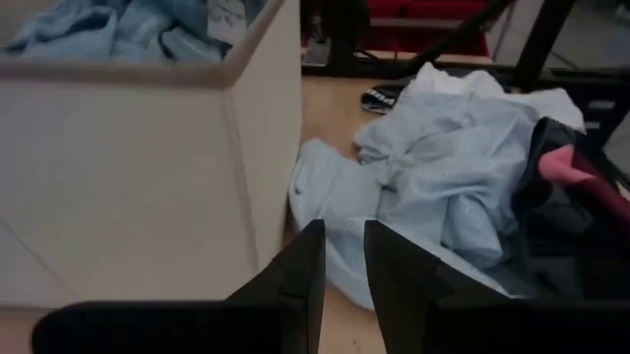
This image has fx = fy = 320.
left or right from the gripper to the light blue patterned garment at [429, 182] = right
the light blue patterned garment at [429, 182] forward separation from fingertips along the gripper's pointing direction = 148 millimeters
